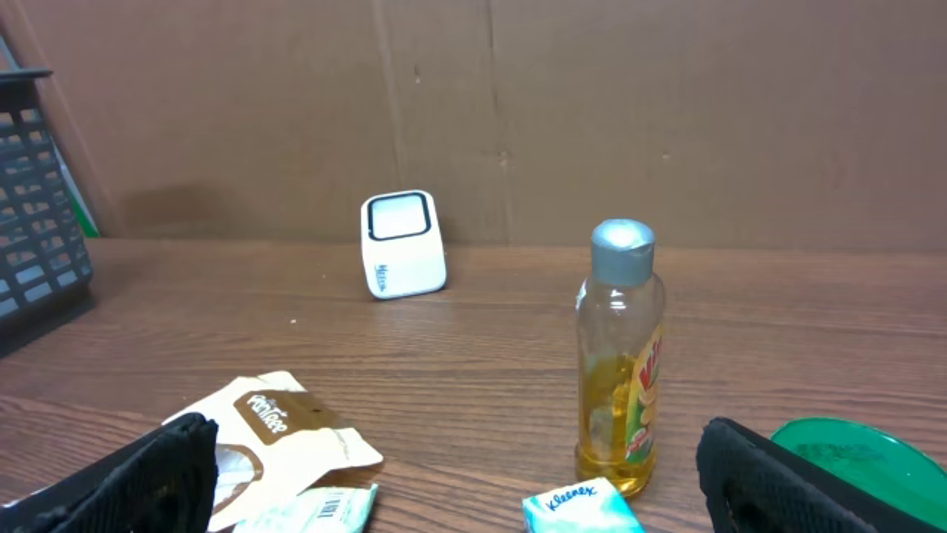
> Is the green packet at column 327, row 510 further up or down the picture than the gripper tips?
down
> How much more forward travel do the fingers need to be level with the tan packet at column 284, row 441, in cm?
16.9 centimeters
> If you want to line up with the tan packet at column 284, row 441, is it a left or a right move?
left
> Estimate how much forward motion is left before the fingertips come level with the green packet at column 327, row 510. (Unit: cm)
12.1 centimeters
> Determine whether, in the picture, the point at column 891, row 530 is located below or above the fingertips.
below
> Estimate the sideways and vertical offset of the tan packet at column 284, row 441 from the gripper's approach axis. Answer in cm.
left by 12.4 centimeters and down by 17.0 centimeters
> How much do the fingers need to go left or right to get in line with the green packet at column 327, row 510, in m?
left by 0.083 meters
